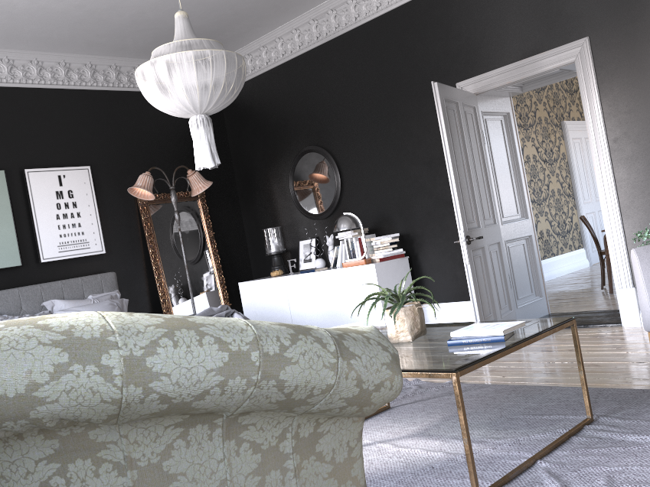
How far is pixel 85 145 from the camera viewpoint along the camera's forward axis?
8148 millimetres

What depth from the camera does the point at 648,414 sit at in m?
3.47

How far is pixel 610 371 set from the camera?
14.7ft

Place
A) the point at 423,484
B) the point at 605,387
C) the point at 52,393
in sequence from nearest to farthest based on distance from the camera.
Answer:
the point at 52,393, the point at 423,484, the point at 605,387

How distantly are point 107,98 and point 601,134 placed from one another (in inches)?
227

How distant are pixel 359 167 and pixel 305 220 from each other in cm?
118

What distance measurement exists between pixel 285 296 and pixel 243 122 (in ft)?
8.72

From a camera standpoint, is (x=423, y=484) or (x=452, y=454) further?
(x=452, y=454)

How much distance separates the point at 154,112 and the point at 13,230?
241 centimetres

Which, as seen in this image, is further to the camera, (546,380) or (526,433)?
(546,380)

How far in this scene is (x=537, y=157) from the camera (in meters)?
10.8

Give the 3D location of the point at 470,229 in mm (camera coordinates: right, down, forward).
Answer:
(1273, -121, 5914)

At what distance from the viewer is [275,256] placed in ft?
29.0

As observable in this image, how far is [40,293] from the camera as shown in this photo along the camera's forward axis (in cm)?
741

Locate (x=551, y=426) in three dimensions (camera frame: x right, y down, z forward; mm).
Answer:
(1198, 971, 3564)

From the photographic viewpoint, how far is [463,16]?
6.64 m

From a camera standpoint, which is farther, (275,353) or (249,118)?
(249,118)

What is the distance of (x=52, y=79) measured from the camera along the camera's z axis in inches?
312

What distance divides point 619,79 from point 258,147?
4.86m

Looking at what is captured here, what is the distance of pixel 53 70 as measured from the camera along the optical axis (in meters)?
7.95

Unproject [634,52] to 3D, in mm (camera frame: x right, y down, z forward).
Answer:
(2549, -1578, 5538)

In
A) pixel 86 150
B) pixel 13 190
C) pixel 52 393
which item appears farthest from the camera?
pixel 86 150

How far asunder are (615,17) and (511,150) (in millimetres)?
1809
